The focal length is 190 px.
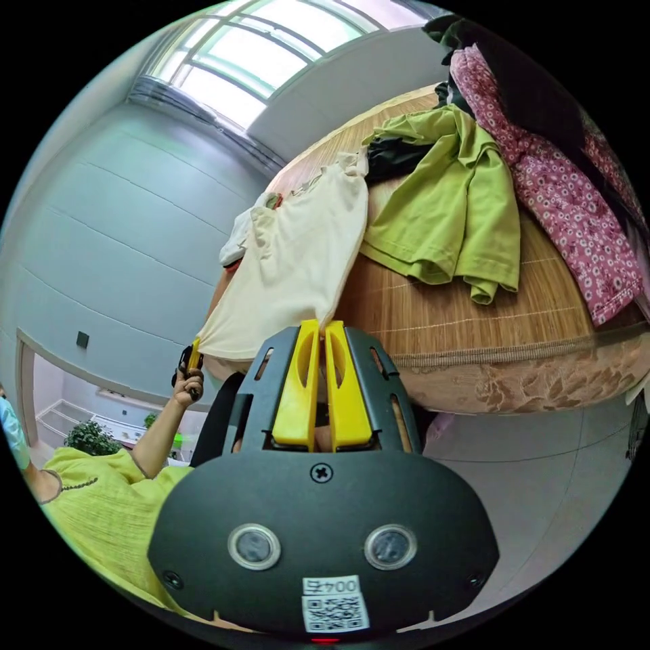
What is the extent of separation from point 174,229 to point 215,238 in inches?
14.95

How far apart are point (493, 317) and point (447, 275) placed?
71 millimetres

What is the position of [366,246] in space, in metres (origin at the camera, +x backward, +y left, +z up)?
(-0.310, -0.072, 0.148)

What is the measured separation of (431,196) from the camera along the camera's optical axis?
239 mm

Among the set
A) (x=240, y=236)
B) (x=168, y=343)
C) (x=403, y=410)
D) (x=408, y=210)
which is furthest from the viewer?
(x=168, y=343)

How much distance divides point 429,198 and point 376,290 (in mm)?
185

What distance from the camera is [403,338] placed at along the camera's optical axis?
22.7cm

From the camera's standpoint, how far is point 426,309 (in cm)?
21.7

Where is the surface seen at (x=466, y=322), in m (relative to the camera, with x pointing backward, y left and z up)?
(-0.178, -0.158, 0.009)

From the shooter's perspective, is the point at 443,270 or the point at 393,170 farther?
the point at 393,170

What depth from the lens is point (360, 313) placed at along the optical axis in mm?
284

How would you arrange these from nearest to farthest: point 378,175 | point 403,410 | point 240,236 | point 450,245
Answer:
point 403,410 < point 450,245 < point 378,175 < point 240,236

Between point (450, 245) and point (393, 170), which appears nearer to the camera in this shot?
point (450, 245)

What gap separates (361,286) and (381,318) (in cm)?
7.1

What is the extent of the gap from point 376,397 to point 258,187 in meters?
2.389

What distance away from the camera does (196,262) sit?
126.8cm

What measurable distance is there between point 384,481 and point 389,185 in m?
0.495

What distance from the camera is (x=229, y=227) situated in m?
1.476

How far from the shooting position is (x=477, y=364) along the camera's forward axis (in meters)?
0.162

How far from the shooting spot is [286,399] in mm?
73

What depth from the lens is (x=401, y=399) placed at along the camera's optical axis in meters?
0.071

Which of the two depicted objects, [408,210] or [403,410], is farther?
[408,210]

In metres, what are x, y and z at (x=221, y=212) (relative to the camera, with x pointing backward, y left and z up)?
(-1.400, 0.964, 1.081)
